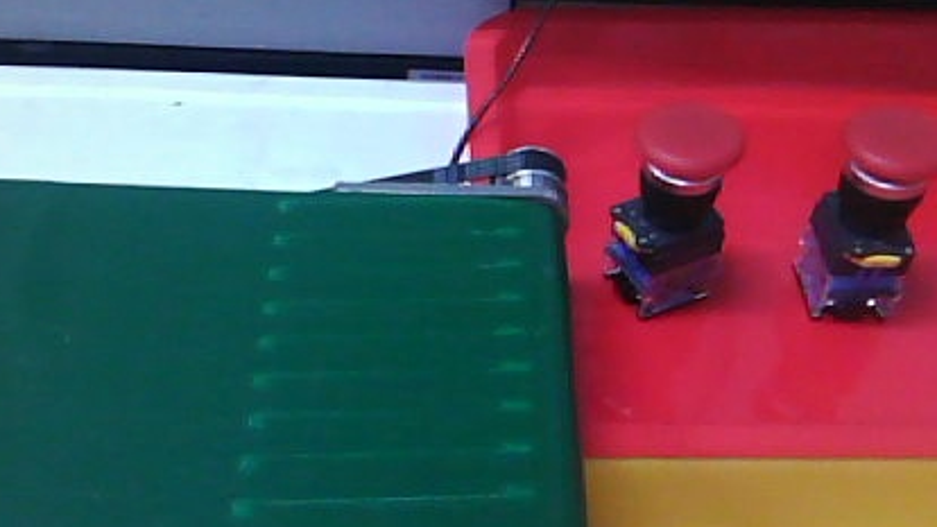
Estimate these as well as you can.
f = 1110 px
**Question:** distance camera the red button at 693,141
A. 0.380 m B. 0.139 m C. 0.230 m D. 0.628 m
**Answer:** A. 0.380 m

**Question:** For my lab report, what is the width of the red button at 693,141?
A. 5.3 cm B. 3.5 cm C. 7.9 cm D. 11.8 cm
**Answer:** B. 3.5 cm

